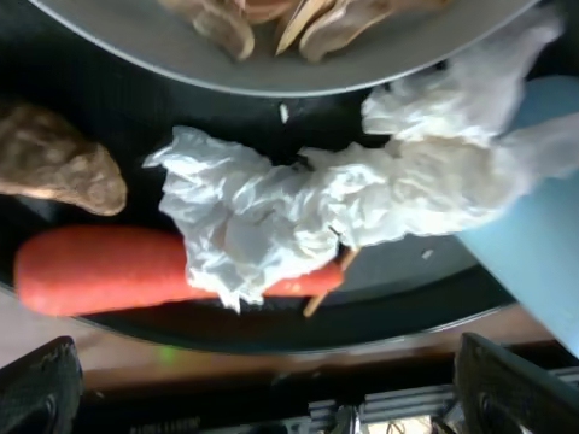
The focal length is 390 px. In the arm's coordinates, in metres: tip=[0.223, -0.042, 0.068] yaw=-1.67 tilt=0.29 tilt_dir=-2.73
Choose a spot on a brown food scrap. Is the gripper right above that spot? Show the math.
Brown food scrap: at (17, 148)
Going straight down, the gripper lands at: (246, 201)
Error right in the picture ≈ -0.065 m
Error up in the picture ≈ 0.030 m
Picture right, in the arm's axes = (cos(yaw), sin(yaw)) = (cos(-1.67), sin(-1.67)) = (-0.099, -0.995)
Picture up, in the arm's axes = (-sin(yaw), cos(yaw)) = (0.995, -0.099)
Move = error right × picture right + error up × picture up = -0.065 × (-0.099, -0.995) + 0.030 × (0.995, -0.099) = (0.036, 0.062) m
Goal = tip + move = (0.223, -0.042) + (0.036, 0.062) = (0.259, 0.020) m
Distance to move = √(0.036² + 0.062²) = 0.072 m
Lined up (within 0.02 m)? 0.072 ≥ 0.02, so no
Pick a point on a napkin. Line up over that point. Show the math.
Napkin: at (281, 210)
Going straight down, the gripper lands at: (246, 201)
Error right in the picture ≈ 0.013 m
Error up in the picture ≈ -0.005 m
Picture right, in the arm's axes = (cos(yaw), sin(yaw)) = (cos(-1.67), sin(-1.67)) = (-0.099, -0.995)
Picture up, in the arm's axes = (-sin(yaw), cos(yaw)) = (0.995, -0.099)
Move = error right × picture right + error up × picture up = 0.013 × (-0.099, -0.995) + (-0.005) × (0.995, -0.099) = (-0.006, -0.012) m
Goal = tip + move = (0.223, -0.042) + (-0.006, -0.012) = (0.217, -0.054) m
Distance to move = √((-0.006)² + (-0.012)²) = 0.013 m
Lined up before the move (within 0.02 m)? 0.013 < 0.02, so yes
